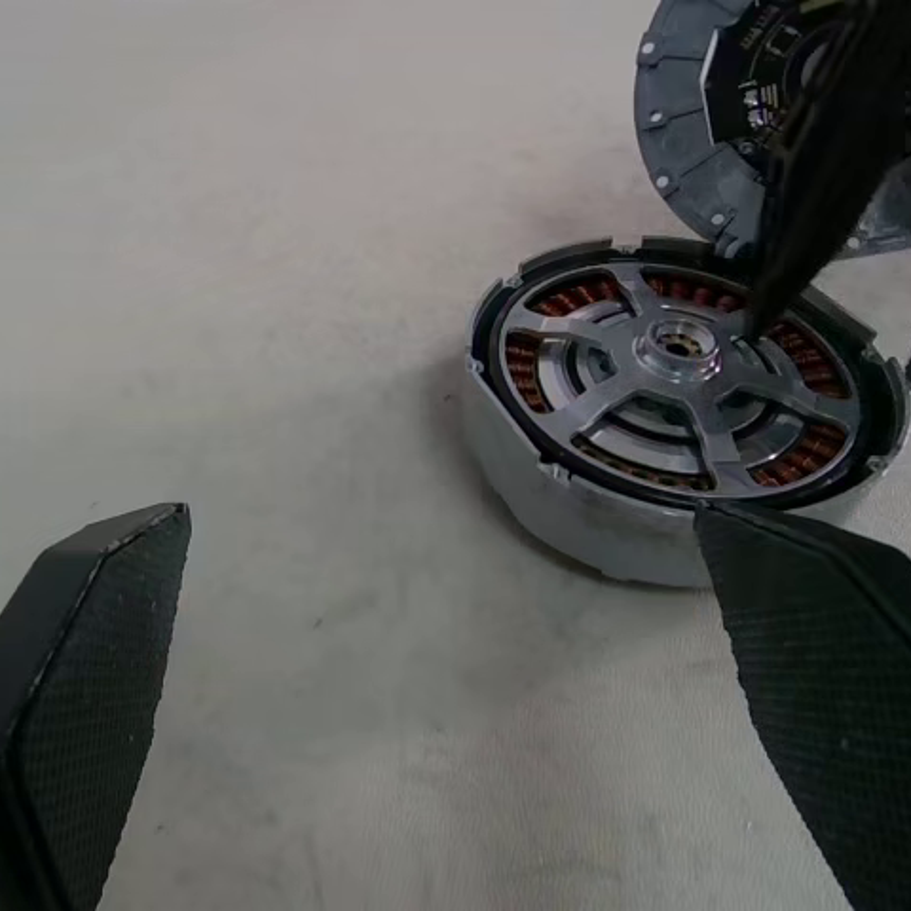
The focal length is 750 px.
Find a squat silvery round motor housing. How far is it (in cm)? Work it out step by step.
Position in the image: (621, 403)
Opposite edges: (471, 332), (862, 496)
Span in the image = √((862 - 471)² + (496 - 332)²) = 424 px
Real span ≈ 7.5 cm
Distance = focal length · real span / span in the image = 750 · 7.5 / 424 = 13.3 cm
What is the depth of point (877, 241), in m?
0.148
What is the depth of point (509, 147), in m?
0.237
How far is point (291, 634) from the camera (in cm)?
13.3
